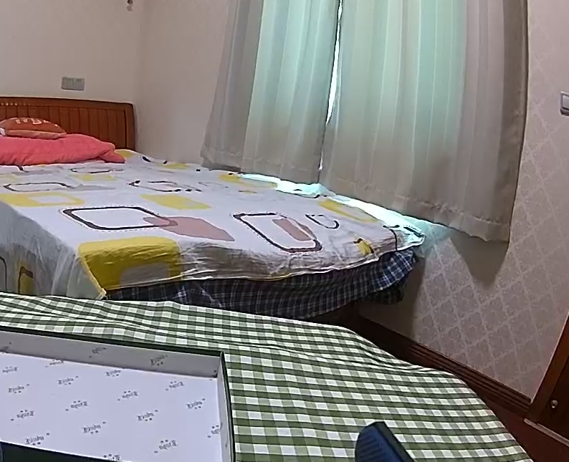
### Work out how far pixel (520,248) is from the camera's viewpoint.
around 1.550 m

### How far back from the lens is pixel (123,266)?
around 0.754 m

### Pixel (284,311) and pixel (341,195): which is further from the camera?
pixel (341,195)

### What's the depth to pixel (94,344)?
around 0.469 m

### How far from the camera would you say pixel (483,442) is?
around 0.478 m

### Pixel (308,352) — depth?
around 0.672 m

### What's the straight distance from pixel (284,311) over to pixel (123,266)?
around 0.545 m

